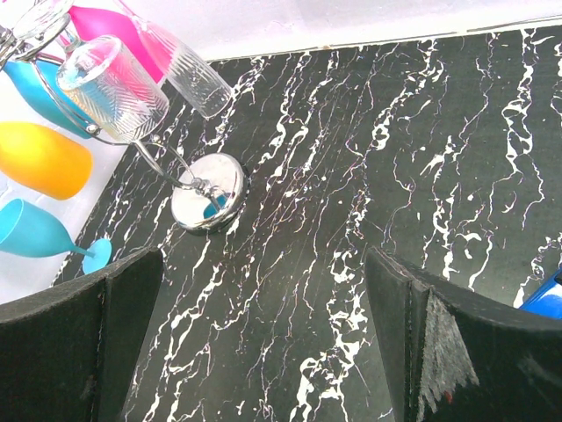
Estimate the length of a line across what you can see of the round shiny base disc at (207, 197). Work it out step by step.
Real size ≈ 13.8 cm
Endpoints: (186, 230), (234, 158)
Apparent size = √((234 - 186)² + (230 - 158)²) = 87 px
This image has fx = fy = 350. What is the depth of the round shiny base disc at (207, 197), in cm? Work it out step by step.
Distance from the camera = focal length × real size / apparent size = 350 × 13.8 / 87 = 55.5 cm
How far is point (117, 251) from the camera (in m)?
0.63
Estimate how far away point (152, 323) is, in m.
0.52
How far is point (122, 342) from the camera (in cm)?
10.9
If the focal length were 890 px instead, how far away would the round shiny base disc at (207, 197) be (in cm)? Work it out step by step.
Distance from the camera = focal length × real size / apparent size = 890 × 13.8 / 87 = 141.2 cm
